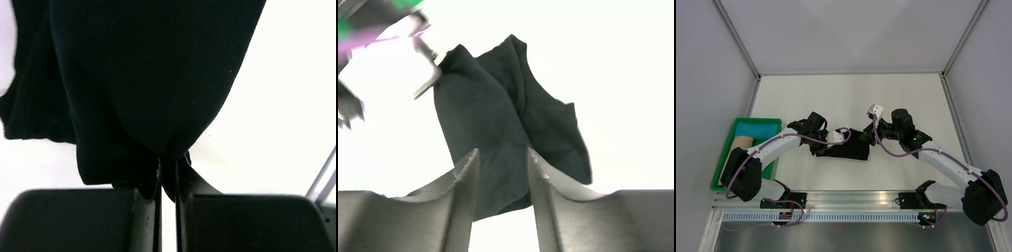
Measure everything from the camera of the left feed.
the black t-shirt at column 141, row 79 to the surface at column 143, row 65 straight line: 8 mm
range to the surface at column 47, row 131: 187 mm
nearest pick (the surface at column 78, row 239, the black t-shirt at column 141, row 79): The surface at column 78, row 239
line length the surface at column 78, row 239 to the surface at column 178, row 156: 98 mm
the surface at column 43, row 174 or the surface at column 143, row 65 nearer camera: The surface at column 143, row 65
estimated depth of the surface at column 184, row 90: 114 mm
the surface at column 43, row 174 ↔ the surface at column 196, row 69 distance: 206 mm
